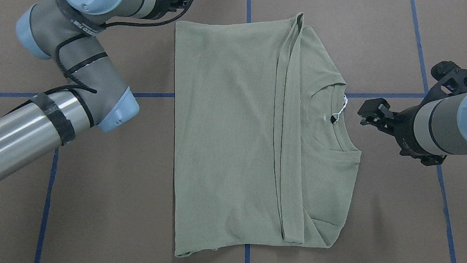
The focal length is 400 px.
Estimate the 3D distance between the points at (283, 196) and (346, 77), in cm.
31.3
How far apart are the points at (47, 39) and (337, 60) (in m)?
0.597
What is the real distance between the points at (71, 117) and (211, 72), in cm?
36.4
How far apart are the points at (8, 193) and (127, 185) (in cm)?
24.0
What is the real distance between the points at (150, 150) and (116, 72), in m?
0.237
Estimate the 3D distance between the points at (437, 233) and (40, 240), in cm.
77.6
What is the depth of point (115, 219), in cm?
79.8
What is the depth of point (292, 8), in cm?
98.3
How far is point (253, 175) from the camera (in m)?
0.825
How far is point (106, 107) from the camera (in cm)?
63.4
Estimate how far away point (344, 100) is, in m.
0.892
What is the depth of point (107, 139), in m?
0.857
